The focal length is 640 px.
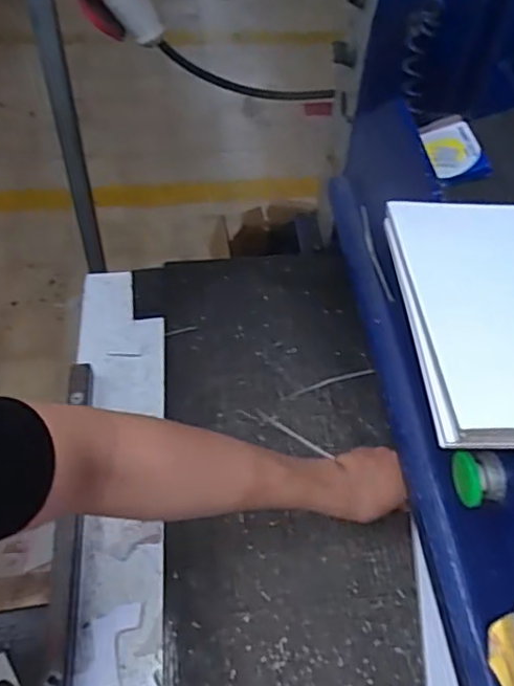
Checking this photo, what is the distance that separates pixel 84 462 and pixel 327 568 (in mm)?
325

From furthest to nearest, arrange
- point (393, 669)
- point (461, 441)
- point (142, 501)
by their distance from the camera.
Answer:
point (393, 669), point (142, 501), point (461, 441)

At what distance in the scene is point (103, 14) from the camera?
781 mm

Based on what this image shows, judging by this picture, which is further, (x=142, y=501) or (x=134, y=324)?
(x=134, y=324)

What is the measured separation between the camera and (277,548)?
0.687m

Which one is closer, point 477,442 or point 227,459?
point 477,442

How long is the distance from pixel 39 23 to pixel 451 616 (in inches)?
30.31

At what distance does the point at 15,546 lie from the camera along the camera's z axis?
162.2cm

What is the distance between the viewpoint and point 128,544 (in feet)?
2.325

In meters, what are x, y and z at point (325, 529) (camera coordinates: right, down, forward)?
(0.073, 0.198, 0.697)

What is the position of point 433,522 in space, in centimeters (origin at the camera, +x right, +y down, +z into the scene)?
(16.0, 16.0, 58.4)

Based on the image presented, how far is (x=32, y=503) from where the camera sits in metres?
0.407

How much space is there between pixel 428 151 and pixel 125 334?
0.461 meters

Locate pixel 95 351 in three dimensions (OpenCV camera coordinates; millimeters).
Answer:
(-214, 10, 854)

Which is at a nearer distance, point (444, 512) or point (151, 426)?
point (151, 426)

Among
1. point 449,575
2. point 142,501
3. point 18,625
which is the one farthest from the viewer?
point 18,625

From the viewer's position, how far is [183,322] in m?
0.869

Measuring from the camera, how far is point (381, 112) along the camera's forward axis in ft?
2.381

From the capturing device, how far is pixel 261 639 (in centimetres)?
63.9

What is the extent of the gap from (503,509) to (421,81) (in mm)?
477

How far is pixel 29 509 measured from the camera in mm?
408

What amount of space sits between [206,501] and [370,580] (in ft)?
0.790

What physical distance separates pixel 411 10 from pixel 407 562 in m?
0.595
